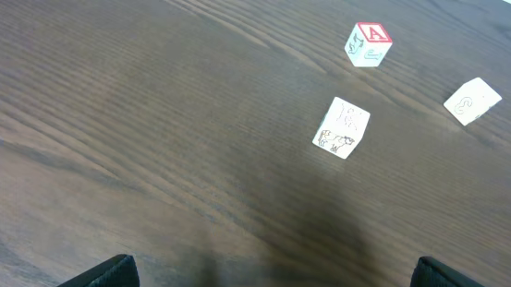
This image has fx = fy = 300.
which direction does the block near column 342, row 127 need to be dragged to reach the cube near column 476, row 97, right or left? right
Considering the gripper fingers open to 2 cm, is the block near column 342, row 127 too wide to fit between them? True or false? true
